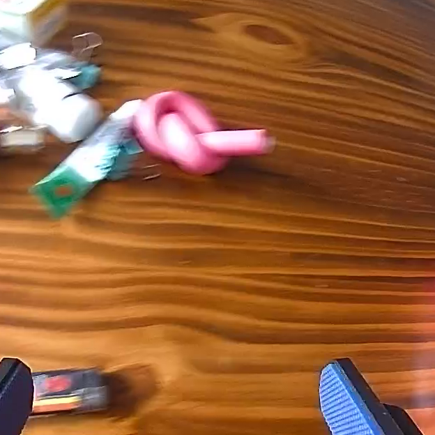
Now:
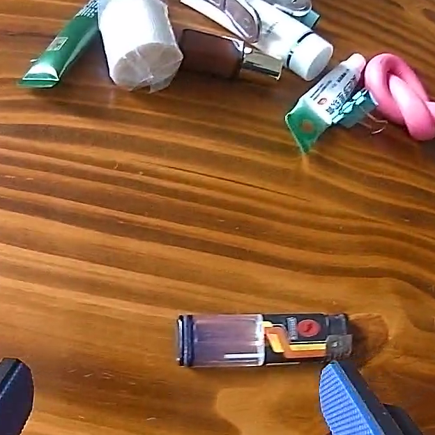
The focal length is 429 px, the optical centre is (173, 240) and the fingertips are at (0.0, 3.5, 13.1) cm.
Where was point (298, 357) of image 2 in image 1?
[52, 410]
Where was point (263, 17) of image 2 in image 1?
[23, 91]
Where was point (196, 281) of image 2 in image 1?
out of view
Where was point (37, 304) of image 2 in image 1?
out of view
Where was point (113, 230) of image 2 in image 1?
out of view
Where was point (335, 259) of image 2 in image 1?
[96, 314]
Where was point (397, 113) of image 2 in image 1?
[167, 154]
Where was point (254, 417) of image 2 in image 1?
out of view
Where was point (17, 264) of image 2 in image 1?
out of view
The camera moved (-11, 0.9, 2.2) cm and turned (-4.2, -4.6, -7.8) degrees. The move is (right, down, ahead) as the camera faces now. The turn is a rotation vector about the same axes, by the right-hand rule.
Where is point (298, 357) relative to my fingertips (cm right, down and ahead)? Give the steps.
In image 1: (52, 410)
Lens distortion: too large to triangulate
Estimated depth ≈ 18.0 cm
Right of the camera ≈ 5.6 cm
Down from the camera ≈ 5.2 cm
From the fingertips = (right, down, depth) - fingertips = (5.6, 5.2, 18.0) - (0.0, 3.5, 13.1) = (5.6, 1.7, 4.9) cm
Is that point where the fingertips would close? no
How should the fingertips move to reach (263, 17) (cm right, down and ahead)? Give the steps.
In image 1: (23, 91)
Lens distortion: too large to triangulate
Estimated depth ≈ 22.1 cm
Right of the camera ≈ 5.2 cm
Down from the camera ≈ -13.0 cm
From the fingertips = (right, down, depth) - fingertips = (5.2, -13.0, 22.1) - (0.0, 3.5, 13.1) = (5.2, -16.5, 9.0) cm
Is that point where the fingertips would close? no
